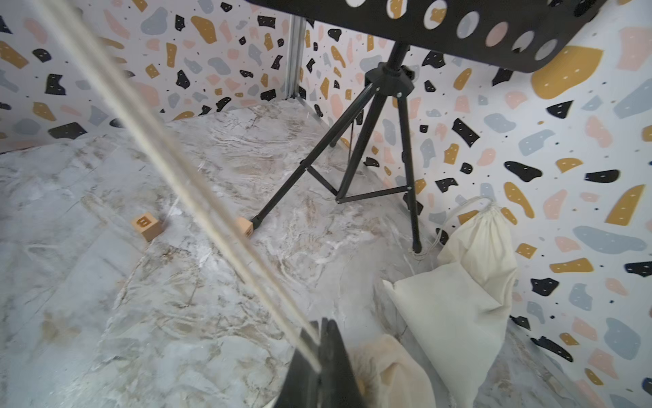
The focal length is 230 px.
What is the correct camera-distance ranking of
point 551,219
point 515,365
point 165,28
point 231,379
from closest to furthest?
point 231,379 → point 551,219 → point 515,365 → point 165,28

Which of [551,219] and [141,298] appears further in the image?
[551,219]

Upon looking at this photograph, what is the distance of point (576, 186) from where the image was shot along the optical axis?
1.083 feet

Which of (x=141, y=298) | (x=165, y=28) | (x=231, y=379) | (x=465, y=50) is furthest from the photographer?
(x=165, y=28)

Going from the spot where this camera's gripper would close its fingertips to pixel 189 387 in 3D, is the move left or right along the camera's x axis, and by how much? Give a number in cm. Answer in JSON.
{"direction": "left", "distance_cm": 16.9}

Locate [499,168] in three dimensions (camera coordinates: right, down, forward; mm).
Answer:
(311, -55, 399)

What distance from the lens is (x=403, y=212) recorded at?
54.2 centimetres

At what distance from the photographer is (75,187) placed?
0.42 meters

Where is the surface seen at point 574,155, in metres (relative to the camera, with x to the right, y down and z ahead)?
(0.358, -0.063, 0.322)

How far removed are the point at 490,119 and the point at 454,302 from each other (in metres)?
0.29

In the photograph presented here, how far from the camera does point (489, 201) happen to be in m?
0.43

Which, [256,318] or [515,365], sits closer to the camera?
[256,318]

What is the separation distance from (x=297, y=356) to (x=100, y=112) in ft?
2.37

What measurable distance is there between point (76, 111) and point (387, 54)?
0.69 m

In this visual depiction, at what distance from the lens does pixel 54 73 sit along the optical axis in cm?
45.0

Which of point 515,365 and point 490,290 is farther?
point 515,365

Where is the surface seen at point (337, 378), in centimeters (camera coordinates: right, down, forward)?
(0.5, 4.7, 6.5)

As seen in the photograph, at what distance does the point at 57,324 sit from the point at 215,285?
0.19 meters

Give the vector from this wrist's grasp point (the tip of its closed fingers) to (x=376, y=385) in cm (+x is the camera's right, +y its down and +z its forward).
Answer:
(2.8, 3.7, 2.2)

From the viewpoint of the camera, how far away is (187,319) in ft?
1.10

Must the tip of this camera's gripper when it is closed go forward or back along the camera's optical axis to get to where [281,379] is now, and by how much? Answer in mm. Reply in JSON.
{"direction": "forward", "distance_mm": 221}

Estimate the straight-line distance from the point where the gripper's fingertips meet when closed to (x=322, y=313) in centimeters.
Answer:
30.5

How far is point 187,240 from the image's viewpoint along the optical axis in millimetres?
402

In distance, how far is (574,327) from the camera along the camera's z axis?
383 millimetres

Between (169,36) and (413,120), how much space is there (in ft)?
1.88

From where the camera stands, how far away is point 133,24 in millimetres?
470

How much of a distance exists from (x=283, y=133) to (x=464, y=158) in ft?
1.42
